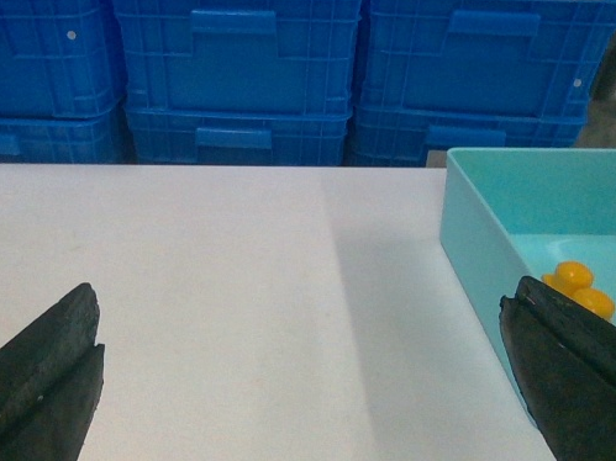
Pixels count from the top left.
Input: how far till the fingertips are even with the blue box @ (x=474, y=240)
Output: around 26.0 cm
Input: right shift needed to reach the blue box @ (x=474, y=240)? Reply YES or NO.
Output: YES
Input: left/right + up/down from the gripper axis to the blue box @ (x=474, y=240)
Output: right by 17.0 cm; down by 19.0 cm
